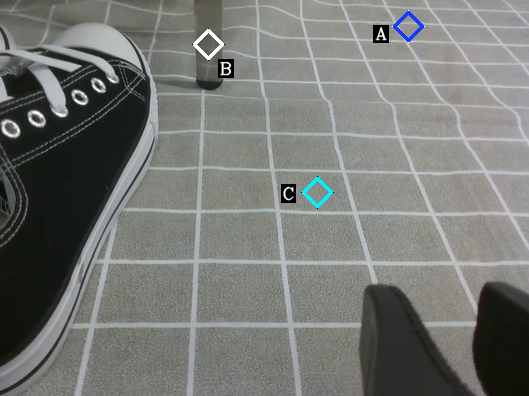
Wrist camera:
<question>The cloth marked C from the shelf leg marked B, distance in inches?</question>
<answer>Roughly 6.6 inches</answer>
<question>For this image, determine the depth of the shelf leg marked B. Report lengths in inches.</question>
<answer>Roughly 16.3 inches</answer>
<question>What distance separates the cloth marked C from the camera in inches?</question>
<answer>Roughly 13.2 inches</answer>
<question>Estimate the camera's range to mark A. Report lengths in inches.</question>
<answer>Roughly 21.1 inches</answer>
